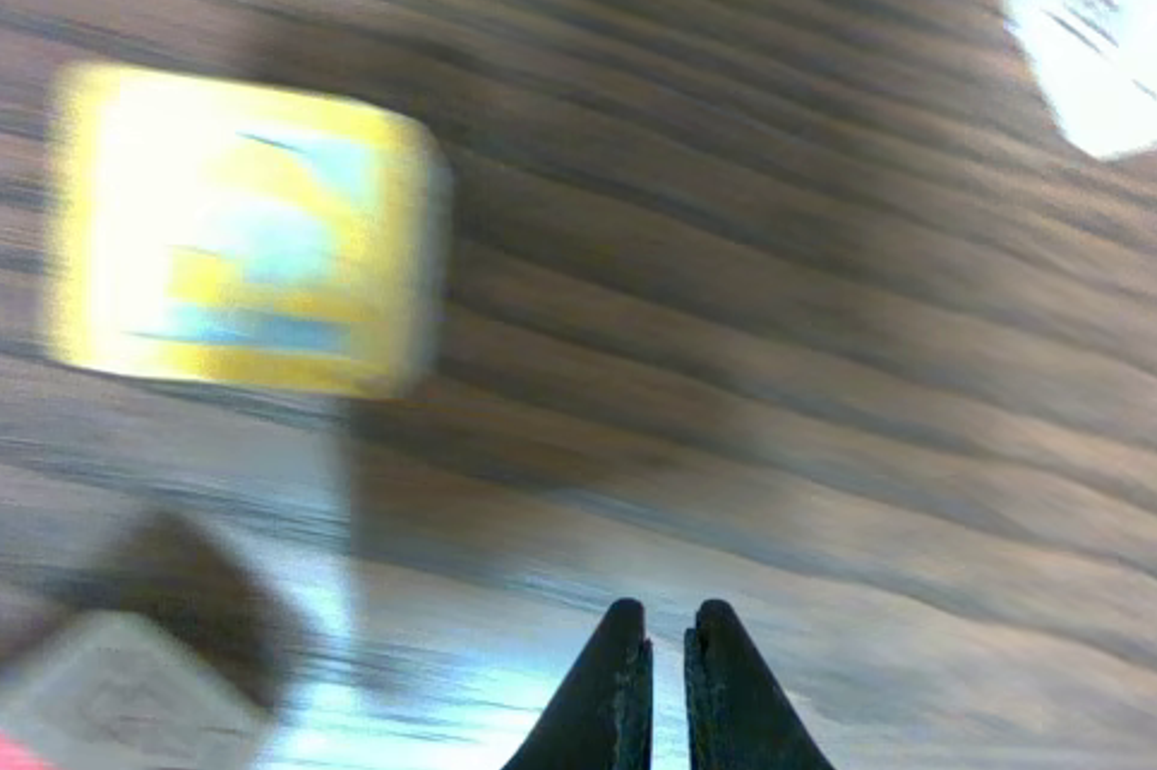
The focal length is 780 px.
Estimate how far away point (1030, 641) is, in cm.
13.4
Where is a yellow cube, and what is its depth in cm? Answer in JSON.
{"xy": [250, 212], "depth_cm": 7.8}
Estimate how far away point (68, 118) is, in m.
0.102
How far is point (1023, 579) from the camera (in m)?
0.133
